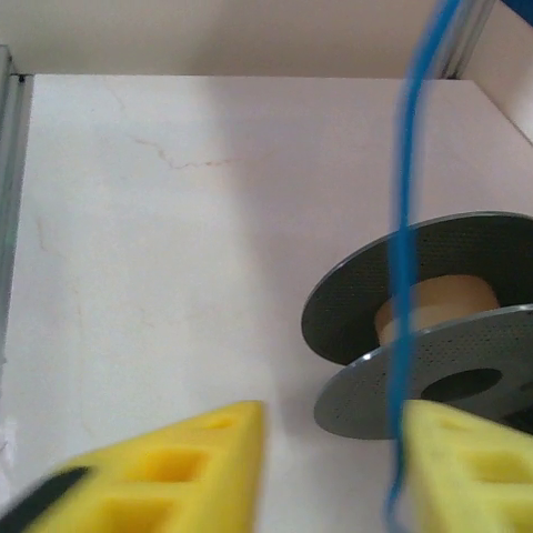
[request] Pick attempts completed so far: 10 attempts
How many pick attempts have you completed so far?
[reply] 10 attempts
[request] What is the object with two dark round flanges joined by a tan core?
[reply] It is an empty-looking spool lying on the white surface.
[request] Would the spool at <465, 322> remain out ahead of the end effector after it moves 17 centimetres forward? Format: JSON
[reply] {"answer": false}
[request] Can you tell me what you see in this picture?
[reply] Between my yellow gripper fingers and beyond them is a pale, lightly marked surface with a spool on the right, and a blurry blue cord hangs in front of it.
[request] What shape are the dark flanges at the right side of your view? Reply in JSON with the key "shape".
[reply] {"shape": "round disc"}
